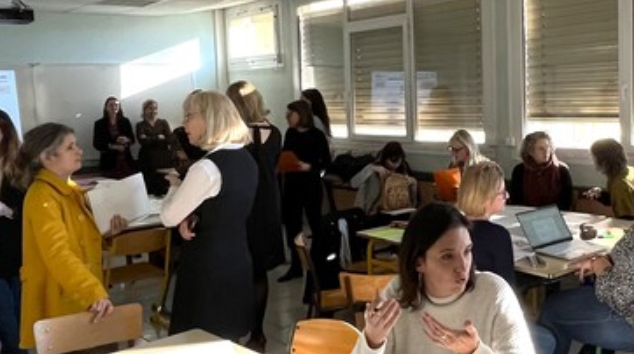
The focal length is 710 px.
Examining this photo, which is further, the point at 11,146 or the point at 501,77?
the point at 501,77

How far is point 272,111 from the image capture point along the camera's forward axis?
9528 mm

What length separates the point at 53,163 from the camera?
2812 millimetres

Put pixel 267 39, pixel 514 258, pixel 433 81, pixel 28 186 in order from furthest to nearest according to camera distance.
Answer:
pixel 267 39, pixel 433 81, pixel 514 258, pixel 28 186

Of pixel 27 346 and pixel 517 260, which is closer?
pixel 27 346

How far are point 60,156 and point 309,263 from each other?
1662 millimetres

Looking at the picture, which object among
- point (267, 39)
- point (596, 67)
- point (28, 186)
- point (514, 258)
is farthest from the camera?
point (267, 39)

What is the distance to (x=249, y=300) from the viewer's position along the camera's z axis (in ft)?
9.94

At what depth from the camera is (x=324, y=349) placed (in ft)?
7.68

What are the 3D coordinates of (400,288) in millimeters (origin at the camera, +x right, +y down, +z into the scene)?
(246, 329, 2087)

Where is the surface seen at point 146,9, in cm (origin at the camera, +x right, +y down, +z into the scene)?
(-217, -213, 922)

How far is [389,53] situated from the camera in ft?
25.1

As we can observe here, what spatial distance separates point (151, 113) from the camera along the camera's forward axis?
921 cm

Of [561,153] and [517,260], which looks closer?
[517,260]

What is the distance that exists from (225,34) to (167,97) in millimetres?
1239

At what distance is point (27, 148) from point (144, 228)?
1.98 meters

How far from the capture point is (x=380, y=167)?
19.2 ft

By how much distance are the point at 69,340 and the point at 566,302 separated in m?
2.30

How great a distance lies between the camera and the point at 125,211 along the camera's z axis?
347 centimetres

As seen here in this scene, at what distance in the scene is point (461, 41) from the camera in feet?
22.4

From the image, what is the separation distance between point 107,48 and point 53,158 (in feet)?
23.6

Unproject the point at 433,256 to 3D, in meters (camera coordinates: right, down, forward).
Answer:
(0.33, 0.23, 2.00)

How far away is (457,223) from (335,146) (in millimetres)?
6569
